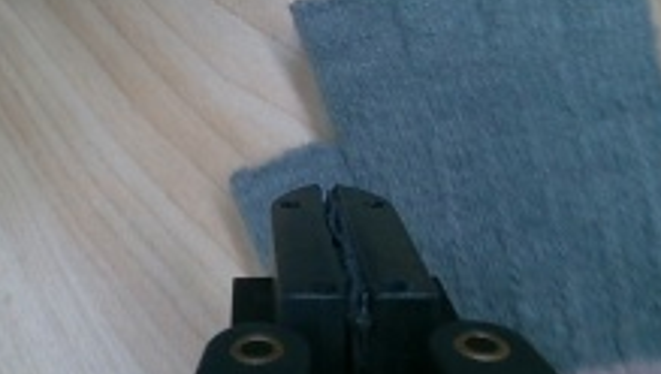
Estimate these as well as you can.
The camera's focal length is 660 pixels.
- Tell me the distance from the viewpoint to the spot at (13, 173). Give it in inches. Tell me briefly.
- 6.6 inches.
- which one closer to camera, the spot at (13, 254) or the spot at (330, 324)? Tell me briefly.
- The spot at (330, 324) is in front.
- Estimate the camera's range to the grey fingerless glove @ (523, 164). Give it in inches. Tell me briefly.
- About 6.5 inches from the camera.
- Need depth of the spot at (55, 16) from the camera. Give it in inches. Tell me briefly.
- Its depth is about 7.0 inches.
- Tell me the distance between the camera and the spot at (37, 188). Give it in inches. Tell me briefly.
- The depth is 6.5 inches.
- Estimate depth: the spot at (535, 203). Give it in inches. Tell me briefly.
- 6.5 inches, roughly.
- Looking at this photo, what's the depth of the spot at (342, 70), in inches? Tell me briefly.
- It's about 6.7 inches away.
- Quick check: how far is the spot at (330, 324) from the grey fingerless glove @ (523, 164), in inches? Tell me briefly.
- My estimate is 4.1 inches.
